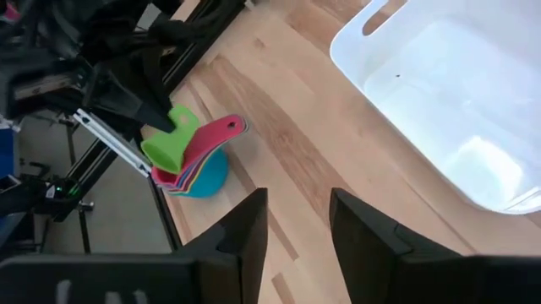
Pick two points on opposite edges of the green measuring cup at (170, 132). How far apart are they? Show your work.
Real size ≈ 7.0 cm
Edges: (157, 166), (182, 105)
Size in pixels = √((182 − 157)² + (166 − 105)²) = 66 px
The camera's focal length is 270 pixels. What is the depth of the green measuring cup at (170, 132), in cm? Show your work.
Distance from the camera = focal length × real size / size in pixels = 270 × 7.0 / 66 = 28.6 cm
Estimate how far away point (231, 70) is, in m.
0.44
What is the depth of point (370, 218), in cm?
7.8
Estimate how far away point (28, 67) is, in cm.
20.5
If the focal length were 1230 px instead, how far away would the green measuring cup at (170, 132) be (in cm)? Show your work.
Distance from the camera = focal length × real size / size in pixels = 1230 × 7.0 / 66 = 130.5 cm
